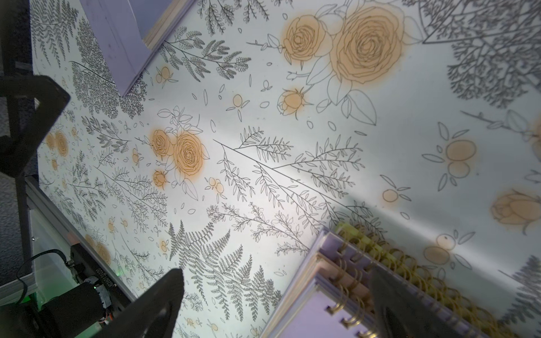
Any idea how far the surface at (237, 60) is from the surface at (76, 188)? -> 349 mm.
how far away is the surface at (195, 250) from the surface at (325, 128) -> 185 mm.
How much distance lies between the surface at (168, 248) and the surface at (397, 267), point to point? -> 238 mm.
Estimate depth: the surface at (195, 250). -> 212 mm.
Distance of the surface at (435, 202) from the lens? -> 114 mm.
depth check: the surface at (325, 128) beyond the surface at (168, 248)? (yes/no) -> No.
